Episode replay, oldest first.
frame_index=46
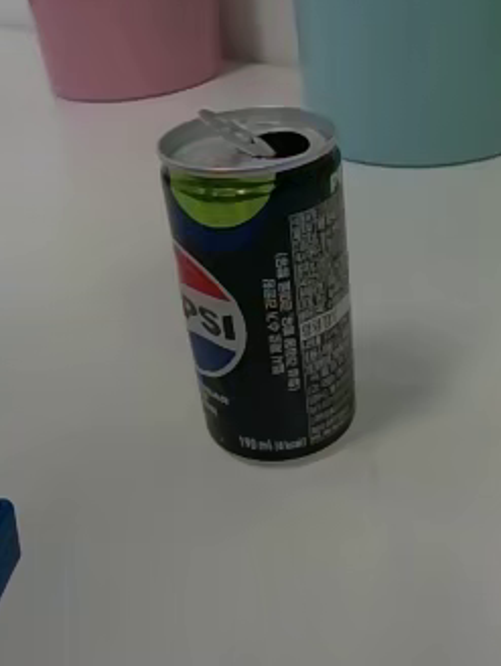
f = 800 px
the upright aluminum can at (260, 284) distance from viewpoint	22.5 cm
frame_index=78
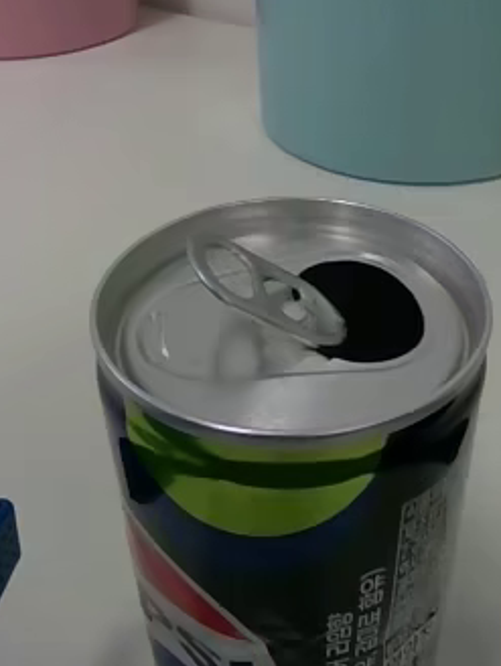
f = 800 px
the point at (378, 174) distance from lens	34.7 cm
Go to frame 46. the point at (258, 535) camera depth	24.0 cm
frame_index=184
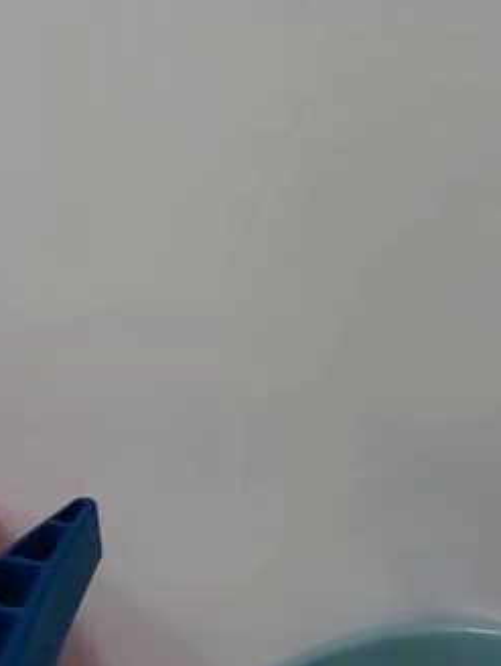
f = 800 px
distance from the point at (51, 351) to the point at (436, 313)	15.3 cm
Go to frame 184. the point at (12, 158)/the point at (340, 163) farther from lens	the point at (12, 158)
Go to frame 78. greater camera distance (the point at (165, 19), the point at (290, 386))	the point at (165, 19)
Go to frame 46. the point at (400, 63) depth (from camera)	43.2 cm
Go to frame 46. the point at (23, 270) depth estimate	40.6 cm
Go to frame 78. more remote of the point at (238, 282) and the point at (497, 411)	the point at (497, 411)
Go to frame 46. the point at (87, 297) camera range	37.6 cm
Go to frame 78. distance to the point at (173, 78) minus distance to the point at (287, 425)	37.3 cm
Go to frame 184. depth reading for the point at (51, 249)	27.2 cm
